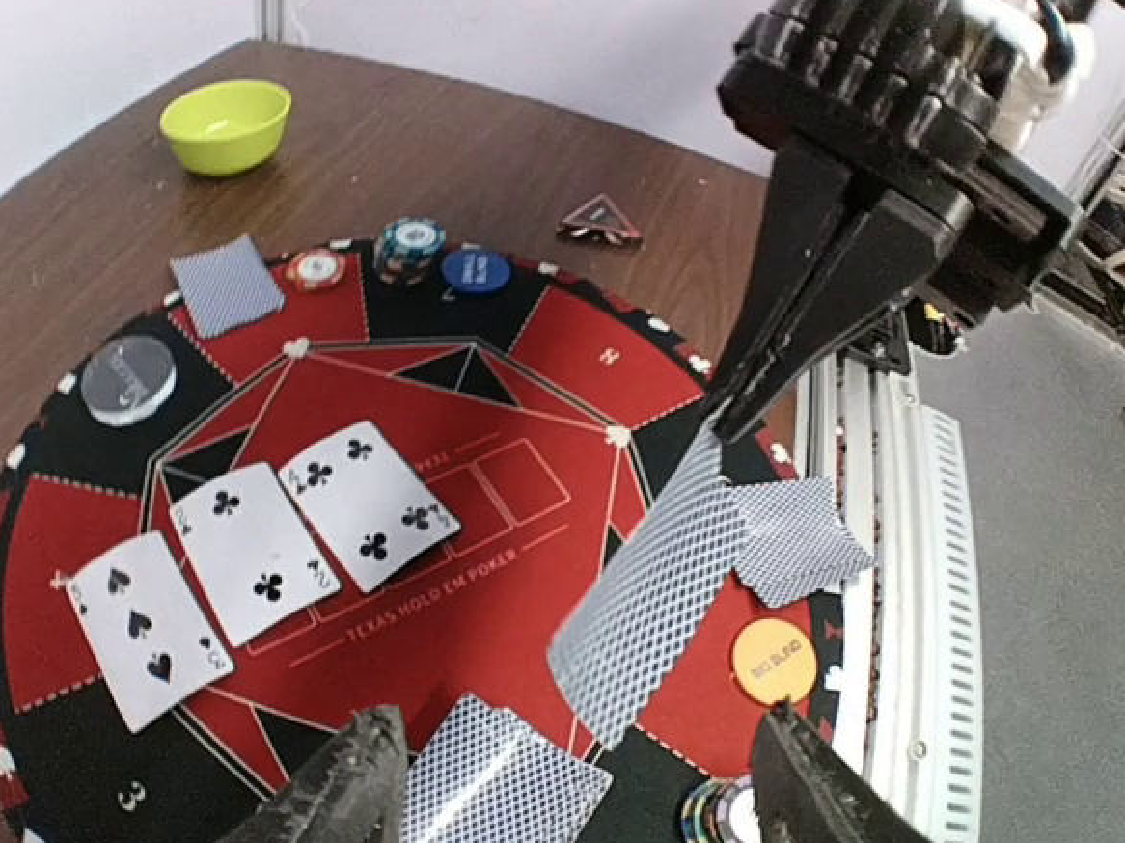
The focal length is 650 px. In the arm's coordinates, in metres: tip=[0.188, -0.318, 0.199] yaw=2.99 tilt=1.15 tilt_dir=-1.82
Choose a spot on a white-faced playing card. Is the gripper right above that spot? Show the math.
White-faced playing card: at (259, 566)
Spot straight below the gripper: (491, 819)
Offset right in the picture ≈ -0.118 m
Offset up in the picture ≈ 0.103 m
Picture right, in the arm's axes = (cos(yaw), sin(yaw)) = (cos(2.99), sin(2.99)) = (-0.989, 0.151)
Picture up, in the arm's axes = (-sin(yaw), cos(yaw)) = (-0.151, -0.989)
Move = offset right × picture right + offset up × picture up = -0.118 × (-0.989, 0.151) + 0.103 × (-0.151, -0.989) = (0.101, -0.120) m
New position = tip + move = (0.188, -0.318) + (0.101, -0.120) = (0.289, -0.438) m
Length of the move = √(0.101² + (-0.120)²) = 0.157 m
Lined up (within 0.02 m)? 0.157 ≥ 0.02, so no
